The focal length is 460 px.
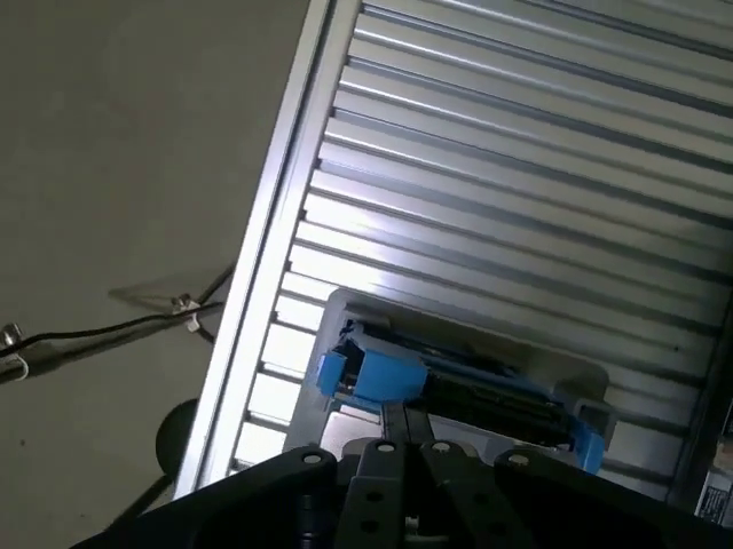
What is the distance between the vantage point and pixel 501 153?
0.34 m

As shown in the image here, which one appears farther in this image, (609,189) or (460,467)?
(609,189)

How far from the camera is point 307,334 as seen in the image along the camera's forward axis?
344mm

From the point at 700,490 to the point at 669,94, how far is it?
11.57 inches

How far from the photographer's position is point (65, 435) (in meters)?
1.17

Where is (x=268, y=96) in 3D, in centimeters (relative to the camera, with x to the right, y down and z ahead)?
(-24.9, -47.3, 115.7)

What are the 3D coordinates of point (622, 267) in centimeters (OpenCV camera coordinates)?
(19.5, -1.0, 34.2)

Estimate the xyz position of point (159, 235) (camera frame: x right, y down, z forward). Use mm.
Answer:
(-531, -118, 1162)

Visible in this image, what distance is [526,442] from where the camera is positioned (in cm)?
18.7

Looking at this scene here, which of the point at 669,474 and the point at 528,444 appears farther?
the point at 669,474

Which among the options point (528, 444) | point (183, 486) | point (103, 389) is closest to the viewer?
point (528, 444)

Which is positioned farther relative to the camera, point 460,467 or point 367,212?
point 367,212

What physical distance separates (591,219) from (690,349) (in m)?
0.13

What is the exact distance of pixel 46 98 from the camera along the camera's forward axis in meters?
1.18

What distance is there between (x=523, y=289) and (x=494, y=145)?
11.1cm

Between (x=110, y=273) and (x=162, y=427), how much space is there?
41.5 centimetres

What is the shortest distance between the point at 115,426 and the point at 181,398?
0.637ft

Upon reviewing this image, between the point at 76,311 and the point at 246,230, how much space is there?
106.9 cm

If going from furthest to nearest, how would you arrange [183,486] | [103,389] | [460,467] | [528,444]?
[103,389]
[183,486]
[528,444]
[460,467]

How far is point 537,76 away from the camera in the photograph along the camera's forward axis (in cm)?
33.9

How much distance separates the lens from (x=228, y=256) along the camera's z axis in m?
1.16

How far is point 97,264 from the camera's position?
1.17 meters

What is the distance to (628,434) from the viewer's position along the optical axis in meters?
0.34
